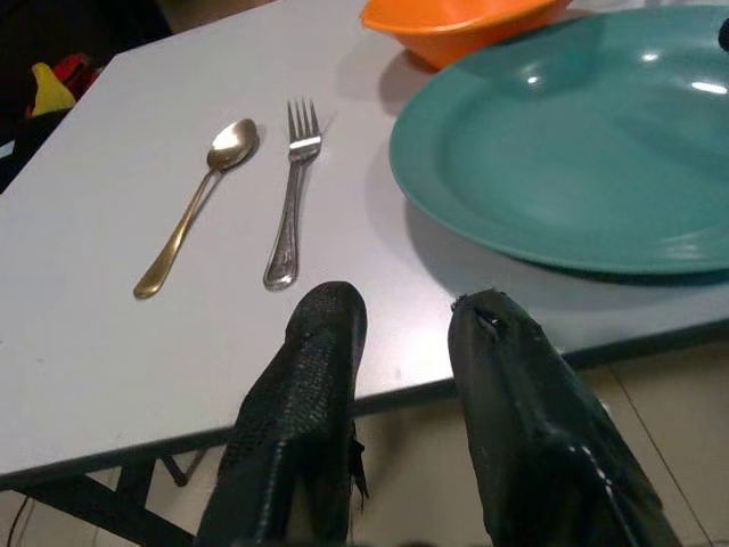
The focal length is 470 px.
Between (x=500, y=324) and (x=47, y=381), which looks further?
(x=47, y=381)

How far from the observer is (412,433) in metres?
0.852

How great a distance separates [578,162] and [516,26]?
0.350 ft

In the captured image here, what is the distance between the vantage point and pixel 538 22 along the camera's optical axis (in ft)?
0.950

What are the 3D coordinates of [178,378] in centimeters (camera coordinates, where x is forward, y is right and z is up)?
(23.5, -9.8, -5.3)

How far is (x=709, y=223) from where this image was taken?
197mm

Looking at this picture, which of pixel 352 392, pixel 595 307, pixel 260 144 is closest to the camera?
pixel 352 392

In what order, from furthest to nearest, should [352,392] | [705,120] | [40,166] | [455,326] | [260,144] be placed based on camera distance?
[40,166] > [260,144] > [705,120] > [455,326] > [352,392]

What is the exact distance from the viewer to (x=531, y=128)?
0.900 feet

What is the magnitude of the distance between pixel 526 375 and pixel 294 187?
0.258 metres

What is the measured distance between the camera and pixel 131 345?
0.260 metres

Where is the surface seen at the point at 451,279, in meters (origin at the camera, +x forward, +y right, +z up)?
(0.221, 0.039, -0.002)

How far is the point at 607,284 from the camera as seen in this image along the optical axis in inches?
7.71

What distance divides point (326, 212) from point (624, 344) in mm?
177

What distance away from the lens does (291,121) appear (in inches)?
14.06

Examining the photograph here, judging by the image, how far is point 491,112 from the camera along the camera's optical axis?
285 mm

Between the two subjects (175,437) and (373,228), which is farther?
(373,228)

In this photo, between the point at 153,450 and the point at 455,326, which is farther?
the point at 153,450

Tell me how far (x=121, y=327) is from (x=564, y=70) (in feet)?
1.035

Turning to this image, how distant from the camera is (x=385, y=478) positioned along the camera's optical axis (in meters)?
0.823

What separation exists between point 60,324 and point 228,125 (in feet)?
0.711

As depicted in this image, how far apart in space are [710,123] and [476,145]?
0.384 ft

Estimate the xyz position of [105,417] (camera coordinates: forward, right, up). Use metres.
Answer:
(0.233, -0.135, -0.072)
